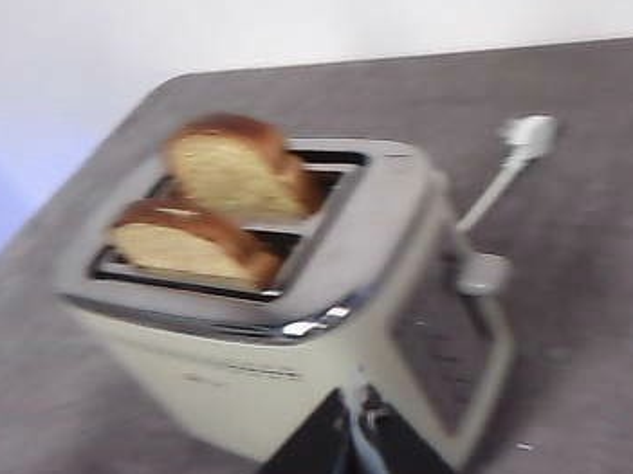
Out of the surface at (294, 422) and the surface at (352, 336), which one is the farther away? The surface at (294, 422)
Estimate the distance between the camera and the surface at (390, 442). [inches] 4 inches
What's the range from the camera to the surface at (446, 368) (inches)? 18 inches
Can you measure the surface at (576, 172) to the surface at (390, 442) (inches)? 24 inches
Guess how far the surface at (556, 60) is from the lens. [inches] 31 inches
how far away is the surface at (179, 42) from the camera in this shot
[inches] 44 inches
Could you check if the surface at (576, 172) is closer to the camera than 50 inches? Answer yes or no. Yes
